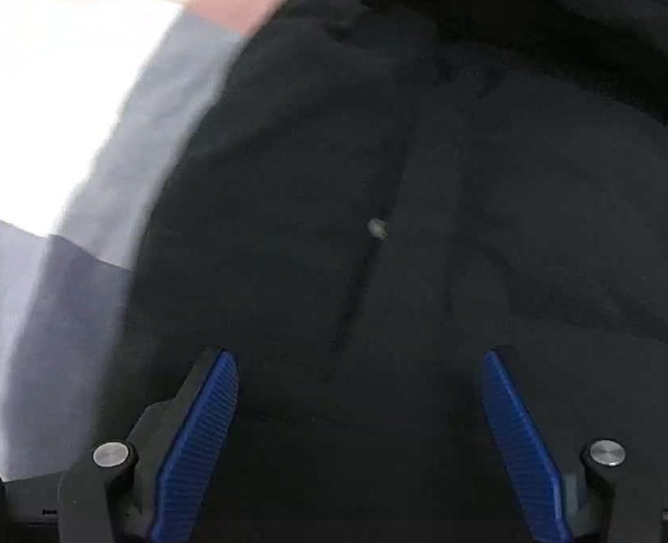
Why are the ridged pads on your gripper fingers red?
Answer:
The ridged pads on my gripper fingers are blue, not red.
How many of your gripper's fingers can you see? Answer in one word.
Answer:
Two
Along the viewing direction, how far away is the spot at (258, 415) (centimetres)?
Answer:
13.8 cm.
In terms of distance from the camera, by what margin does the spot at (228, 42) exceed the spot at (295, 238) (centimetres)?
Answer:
10.1 cm.
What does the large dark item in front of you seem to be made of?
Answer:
Black fabric
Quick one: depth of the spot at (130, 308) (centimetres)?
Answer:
14.3 cm.
